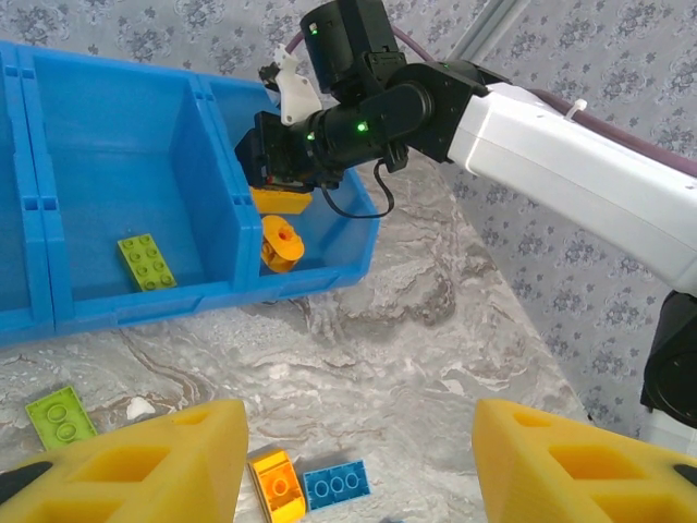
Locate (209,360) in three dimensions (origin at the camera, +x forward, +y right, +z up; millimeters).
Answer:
(412, -139, -94)

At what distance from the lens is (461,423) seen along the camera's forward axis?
519mm

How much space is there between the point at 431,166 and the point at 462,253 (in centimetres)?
19.9

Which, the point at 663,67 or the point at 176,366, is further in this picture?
the point at 663,67

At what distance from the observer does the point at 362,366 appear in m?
0.49

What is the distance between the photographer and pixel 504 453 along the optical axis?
0.244 feet

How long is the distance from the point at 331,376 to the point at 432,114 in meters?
0.29

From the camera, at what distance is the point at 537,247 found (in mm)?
758

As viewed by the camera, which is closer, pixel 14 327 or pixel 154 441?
pixel 154 441

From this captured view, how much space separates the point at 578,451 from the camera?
0.226ft

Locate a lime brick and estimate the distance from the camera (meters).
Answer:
(147, 263), 0.408 meters

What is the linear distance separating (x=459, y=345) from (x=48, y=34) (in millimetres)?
637

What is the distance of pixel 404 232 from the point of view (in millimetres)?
662

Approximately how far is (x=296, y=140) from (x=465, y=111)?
170mm

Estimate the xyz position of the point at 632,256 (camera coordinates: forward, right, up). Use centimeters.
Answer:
(26.3, 17.3, 0.4)

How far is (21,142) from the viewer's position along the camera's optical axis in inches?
12.44

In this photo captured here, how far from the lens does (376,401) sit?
47.7 cm

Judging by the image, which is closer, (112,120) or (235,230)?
(235,230)
